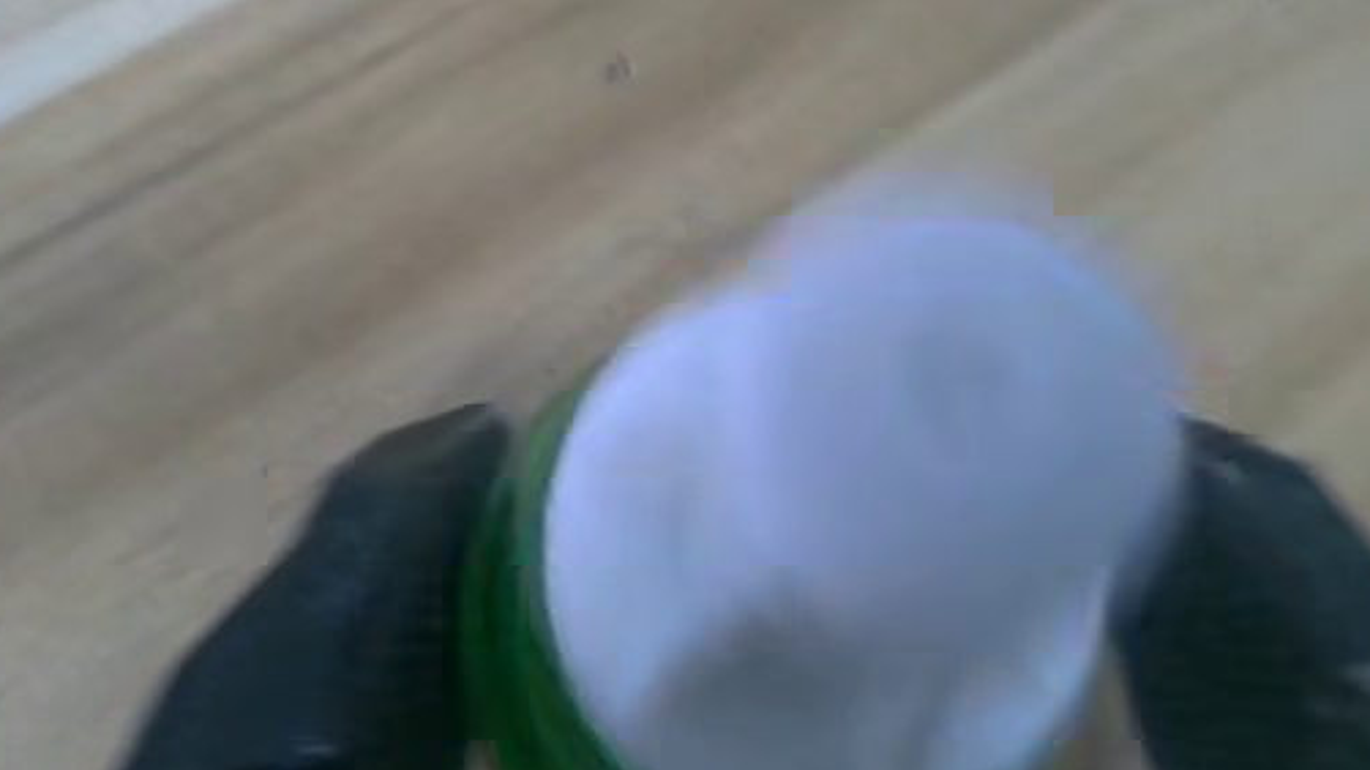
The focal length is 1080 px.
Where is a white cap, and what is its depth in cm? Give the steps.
Position in the image: (858, 490)
Edge pixels: (591, 389), (1101, 633)
Size in the image = √((1101 − 591)² + (633 − 389)²) = 565 px
True size ≈ 3.9 cm
Distance from the camera = focal length × true size / size in the image = 1080 × 3.9 / 565 = 7.5 cm
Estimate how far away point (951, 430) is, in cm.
7.0
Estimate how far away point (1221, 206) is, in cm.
12.6
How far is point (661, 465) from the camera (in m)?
0.075
